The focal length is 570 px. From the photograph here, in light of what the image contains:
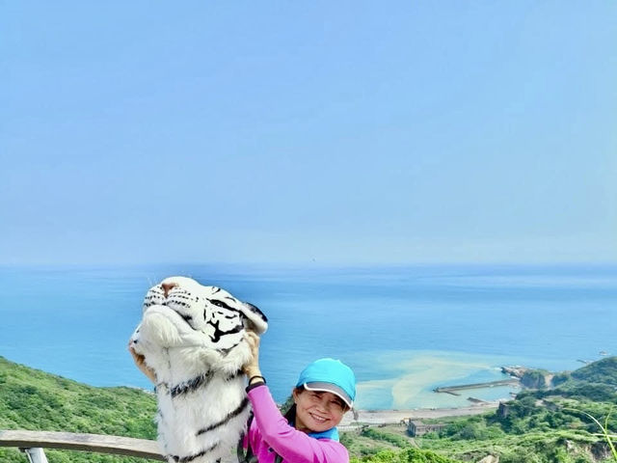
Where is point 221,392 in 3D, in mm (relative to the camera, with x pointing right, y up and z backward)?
(-164, -301, -1062)

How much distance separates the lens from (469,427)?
9.50 meters

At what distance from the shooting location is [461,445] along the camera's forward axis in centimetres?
788

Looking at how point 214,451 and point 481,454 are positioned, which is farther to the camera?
point 481,454

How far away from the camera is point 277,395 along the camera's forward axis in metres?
1.21

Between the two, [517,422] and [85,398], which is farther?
[517,422]

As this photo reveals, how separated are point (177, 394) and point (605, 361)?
15.5 m

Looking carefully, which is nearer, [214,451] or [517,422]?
[214,451]

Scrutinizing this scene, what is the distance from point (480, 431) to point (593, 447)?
4671 mm

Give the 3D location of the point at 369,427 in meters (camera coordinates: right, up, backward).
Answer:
(0.95, -3.04, -8.78)

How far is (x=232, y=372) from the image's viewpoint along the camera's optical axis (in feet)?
3.50

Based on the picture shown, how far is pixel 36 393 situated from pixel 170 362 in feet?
21.0

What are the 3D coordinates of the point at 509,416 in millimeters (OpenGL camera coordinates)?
(3335, -3063, -9398)

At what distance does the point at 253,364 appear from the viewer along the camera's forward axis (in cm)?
109

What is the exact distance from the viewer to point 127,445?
63.6 inches

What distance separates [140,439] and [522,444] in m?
5.15

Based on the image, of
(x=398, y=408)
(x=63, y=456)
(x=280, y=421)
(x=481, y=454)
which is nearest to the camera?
(x=280, y=421)

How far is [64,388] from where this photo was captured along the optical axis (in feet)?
24.6

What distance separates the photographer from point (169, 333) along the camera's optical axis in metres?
1.04

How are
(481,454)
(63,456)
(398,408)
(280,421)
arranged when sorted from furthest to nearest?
(398,408) > (481,454) > (63,456) > (280,421)

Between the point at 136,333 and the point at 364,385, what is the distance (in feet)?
51.1

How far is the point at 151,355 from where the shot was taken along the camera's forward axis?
110 cm

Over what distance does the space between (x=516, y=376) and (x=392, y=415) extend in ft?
22.3
